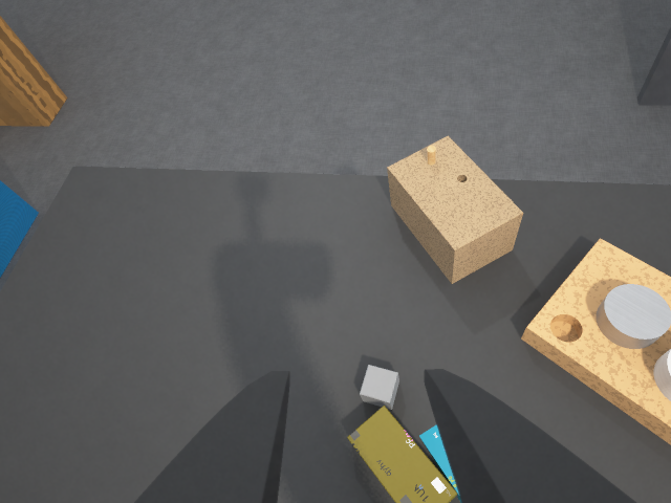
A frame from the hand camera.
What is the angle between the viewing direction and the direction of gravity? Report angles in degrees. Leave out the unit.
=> 33
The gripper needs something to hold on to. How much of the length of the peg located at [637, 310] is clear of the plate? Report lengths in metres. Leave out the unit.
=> 0.025
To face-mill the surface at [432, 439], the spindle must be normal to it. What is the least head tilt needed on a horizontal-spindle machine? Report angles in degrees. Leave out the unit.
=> 66
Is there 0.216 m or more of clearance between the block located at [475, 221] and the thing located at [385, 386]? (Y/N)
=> N.
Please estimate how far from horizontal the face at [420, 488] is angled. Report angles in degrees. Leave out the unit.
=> 0
